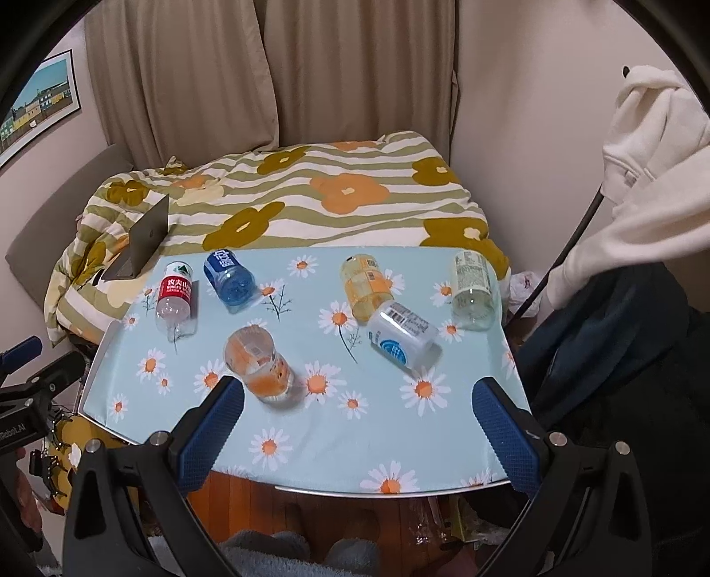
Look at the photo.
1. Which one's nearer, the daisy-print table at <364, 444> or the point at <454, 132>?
daisy-print table at <364, 444>
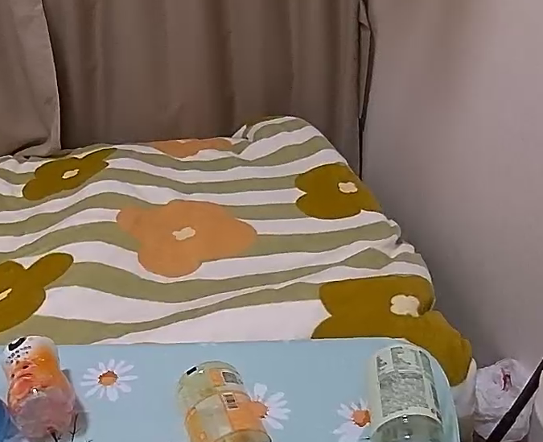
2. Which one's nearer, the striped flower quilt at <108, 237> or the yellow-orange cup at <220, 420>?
yellow-orange cup
